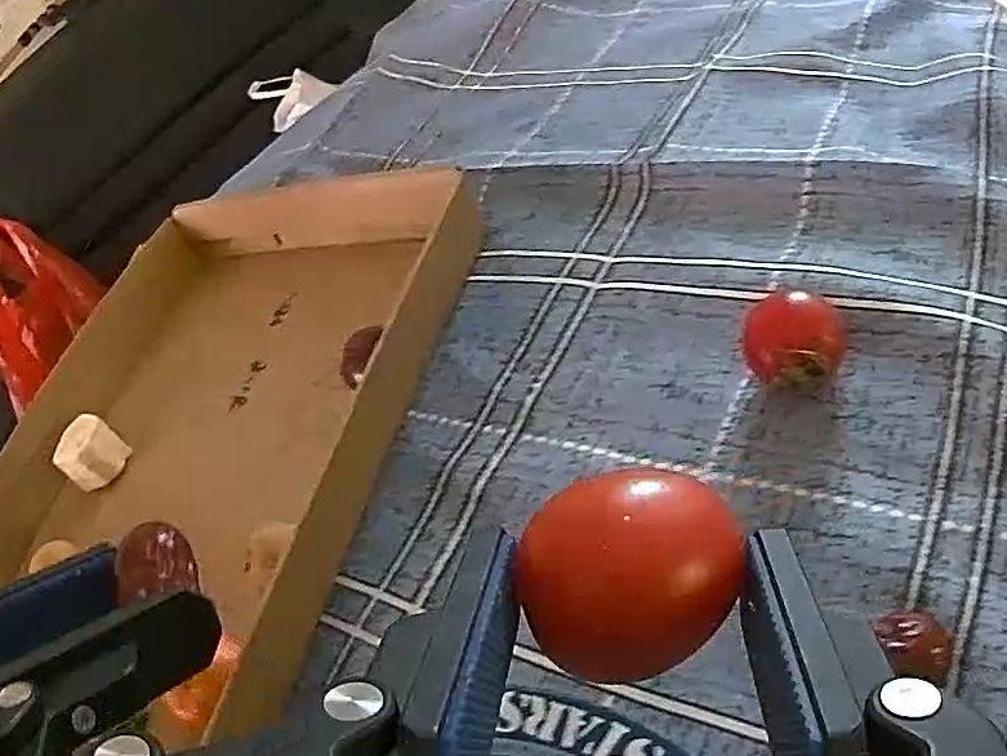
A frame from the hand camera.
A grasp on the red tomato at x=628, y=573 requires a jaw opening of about 33 millimetres.
